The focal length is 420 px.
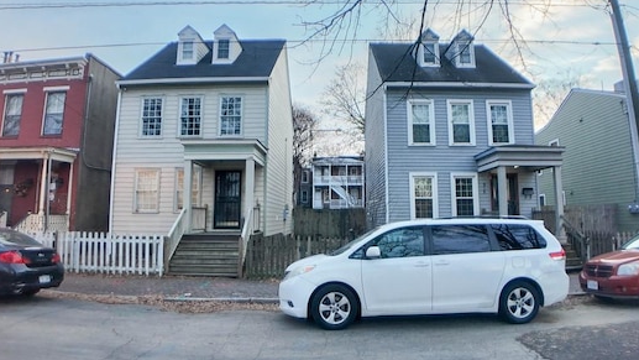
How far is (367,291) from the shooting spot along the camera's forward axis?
6.51m

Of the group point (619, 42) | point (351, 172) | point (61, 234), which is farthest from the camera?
point (351, 172)

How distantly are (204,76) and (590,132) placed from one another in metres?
18.4

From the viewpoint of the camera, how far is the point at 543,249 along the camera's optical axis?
694 cm

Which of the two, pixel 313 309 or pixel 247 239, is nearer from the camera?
pixel 313 309

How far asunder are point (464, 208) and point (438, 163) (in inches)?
80.3

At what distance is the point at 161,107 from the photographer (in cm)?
1650

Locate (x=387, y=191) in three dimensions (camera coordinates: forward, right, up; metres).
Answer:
(16.43, 2.70, -0.44)

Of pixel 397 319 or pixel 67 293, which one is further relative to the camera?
pixel 67 293

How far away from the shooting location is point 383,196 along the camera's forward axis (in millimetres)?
17127

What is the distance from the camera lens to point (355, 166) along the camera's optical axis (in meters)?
49.1

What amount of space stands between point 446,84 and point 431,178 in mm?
3702

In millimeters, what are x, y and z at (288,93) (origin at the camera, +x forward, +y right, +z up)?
(22257, -1639, 4637)

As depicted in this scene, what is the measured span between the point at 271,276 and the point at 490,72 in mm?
12730

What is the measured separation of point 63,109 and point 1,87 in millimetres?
3150

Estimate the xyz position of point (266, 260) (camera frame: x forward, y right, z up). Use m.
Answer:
(11.69, -1.47, -2.23)

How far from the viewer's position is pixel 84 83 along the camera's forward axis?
17.2m

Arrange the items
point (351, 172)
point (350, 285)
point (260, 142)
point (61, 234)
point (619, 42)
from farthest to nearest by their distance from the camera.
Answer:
point (351, 172)
point (260, 142)
point (61, 234)
point (619, 42)
point (350, 285)

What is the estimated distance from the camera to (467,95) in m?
16.8

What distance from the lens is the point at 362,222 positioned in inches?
874

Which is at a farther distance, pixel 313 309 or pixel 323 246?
pixel 323 246

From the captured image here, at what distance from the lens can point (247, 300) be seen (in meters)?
8.86

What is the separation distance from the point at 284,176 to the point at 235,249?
26.0 ft
